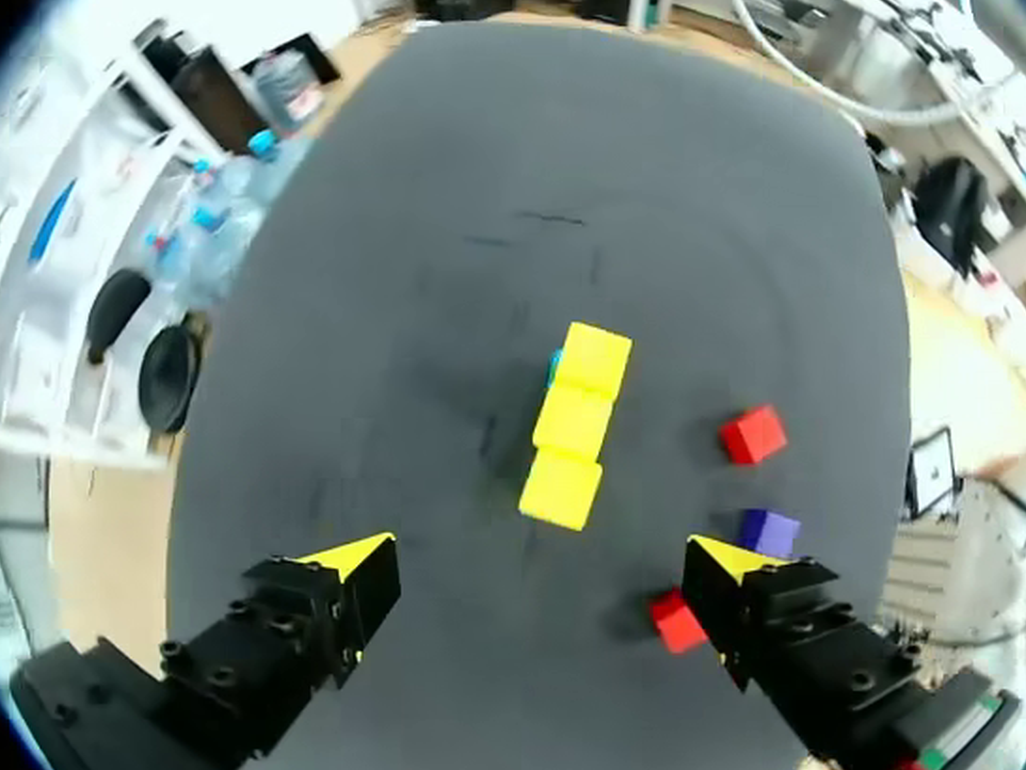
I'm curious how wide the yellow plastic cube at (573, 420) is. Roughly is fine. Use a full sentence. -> Edge to edge, the yellow plastic cube at (573, 420) spans 3 centimetres.
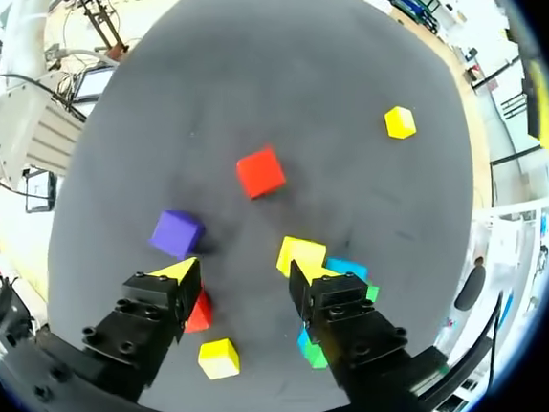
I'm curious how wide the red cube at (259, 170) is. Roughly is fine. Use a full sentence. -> Edge to edge, the red cube at (259, 170) spans 3 centimetres.
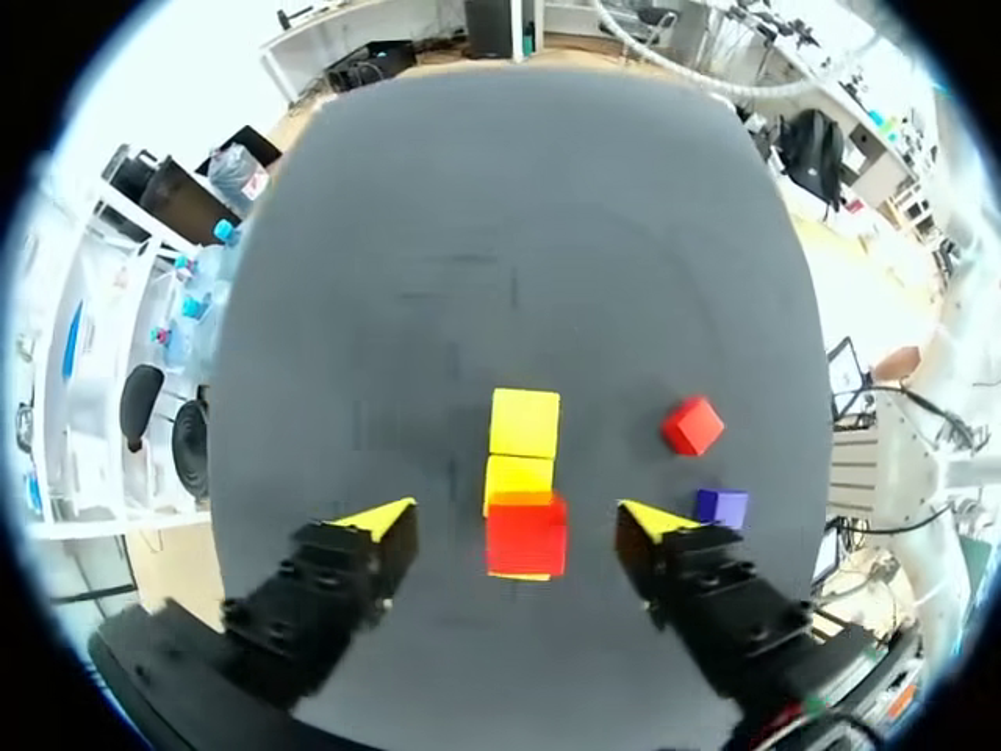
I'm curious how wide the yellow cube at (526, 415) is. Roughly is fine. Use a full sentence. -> Edge to edge, the yellow cube at (526, 415) spans 3 centimetres.
